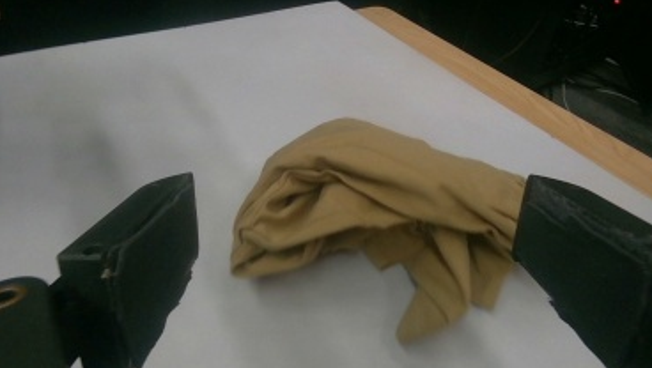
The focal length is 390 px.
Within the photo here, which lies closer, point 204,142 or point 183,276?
point 183,276

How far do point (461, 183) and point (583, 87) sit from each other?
1.934m

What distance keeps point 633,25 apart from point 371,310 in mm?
2054

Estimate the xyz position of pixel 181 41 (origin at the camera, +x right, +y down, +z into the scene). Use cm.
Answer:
(-18.7, -18.5, 48.8)

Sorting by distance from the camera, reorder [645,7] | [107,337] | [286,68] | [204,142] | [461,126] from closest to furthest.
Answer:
[107,337]
[204,142]
[461,126]
[286,68]
[645,7]

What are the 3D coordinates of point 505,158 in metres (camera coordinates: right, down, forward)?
(0.167, -0.024, 0.360)

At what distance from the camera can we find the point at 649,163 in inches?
15.92

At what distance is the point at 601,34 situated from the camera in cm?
171.9

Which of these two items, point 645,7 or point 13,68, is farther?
point 645,7

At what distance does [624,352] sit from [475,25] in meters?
1.631

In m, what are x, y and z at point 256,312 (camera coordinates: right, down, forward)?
(-0.043, 0.079, 0.237)

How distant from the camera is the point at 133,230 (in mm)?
66

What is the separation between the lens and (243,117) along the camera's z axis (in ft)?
1.239

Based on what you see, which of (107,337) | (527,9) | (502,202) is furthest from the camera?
(527,9)

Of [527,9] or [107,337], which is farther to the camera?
[527,9]

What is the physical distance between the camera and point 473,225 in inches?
8.59

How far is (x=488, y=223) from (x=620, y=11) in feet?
6.514

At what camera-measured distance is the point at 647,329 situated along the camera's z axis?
0.064m

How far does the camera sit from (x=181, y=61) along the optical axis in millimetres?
453

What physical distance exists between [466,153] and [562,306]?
297 millimetres

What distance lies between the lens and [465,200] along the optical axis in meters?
0.217

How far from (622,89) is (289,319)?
205.6 centimetres

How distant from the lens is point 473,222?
219mm
